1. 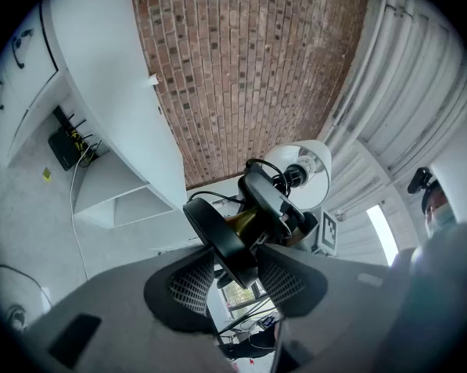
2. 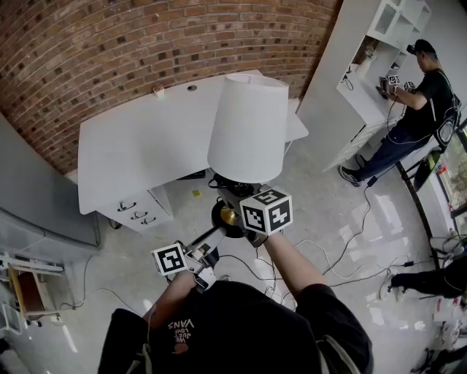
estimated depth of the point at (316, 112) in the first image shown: 107.9 cm
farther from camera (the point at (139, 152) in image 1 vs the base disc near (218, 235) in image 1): The point at (139, 152) in image 1
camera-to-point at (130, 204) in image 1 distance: 74.7 cm
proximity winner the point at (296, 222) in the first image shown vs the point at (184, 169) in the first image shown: The point at (296, 222) in the first image shown
